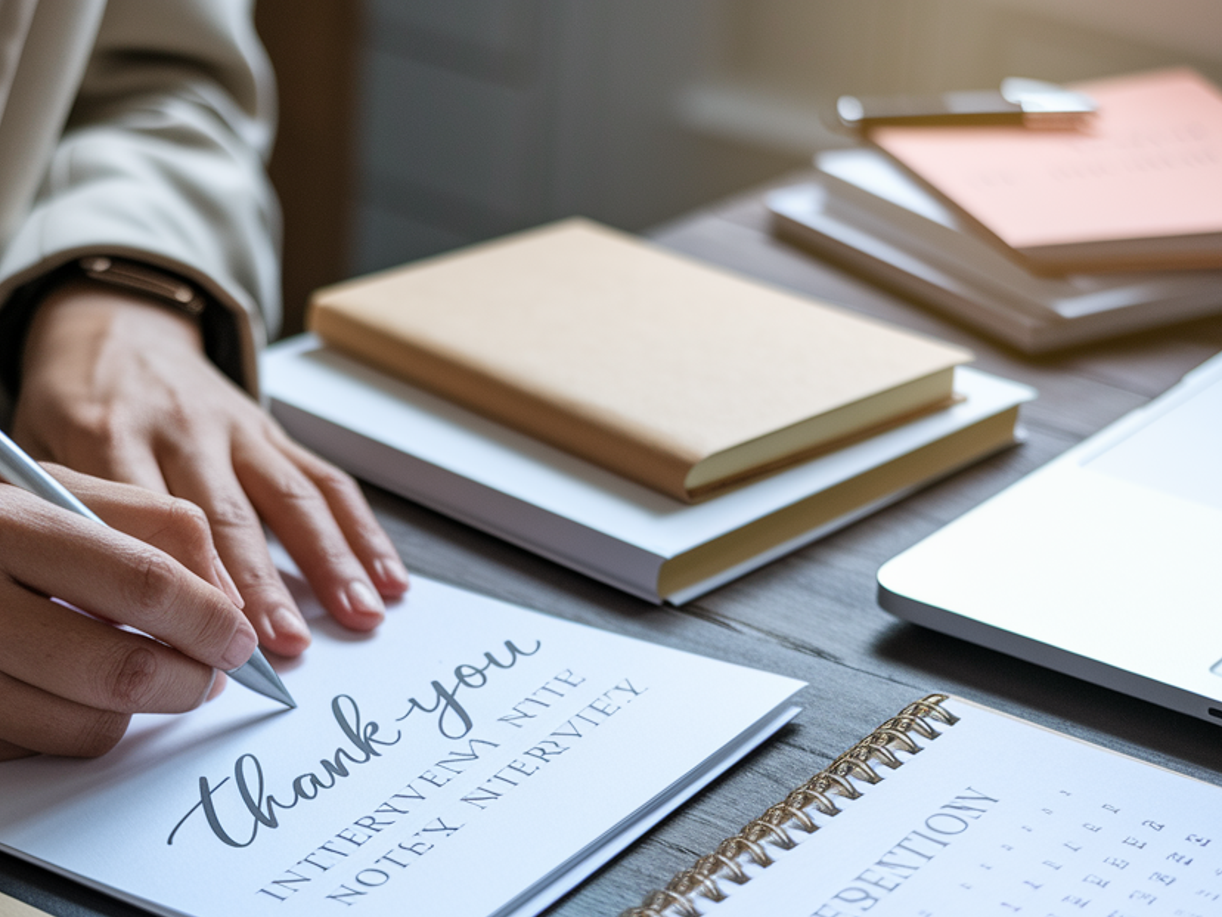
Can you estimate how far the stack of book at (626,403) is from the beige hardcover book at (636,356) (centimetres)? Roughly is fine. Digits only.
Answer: 4
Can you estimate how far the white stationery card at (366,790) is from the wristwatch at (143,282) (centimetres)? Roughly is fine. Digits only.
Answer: 23
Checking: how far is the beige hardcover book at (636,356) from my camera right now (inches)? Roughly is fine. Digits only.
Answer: 27
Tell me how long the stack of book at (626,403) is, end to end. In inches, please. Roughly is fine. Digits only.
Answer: 8
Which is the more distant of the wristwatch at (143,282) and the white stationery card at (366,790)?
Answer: wristwatch
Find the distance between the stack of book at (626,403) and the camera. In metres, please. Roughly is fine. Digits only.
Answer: 0.66
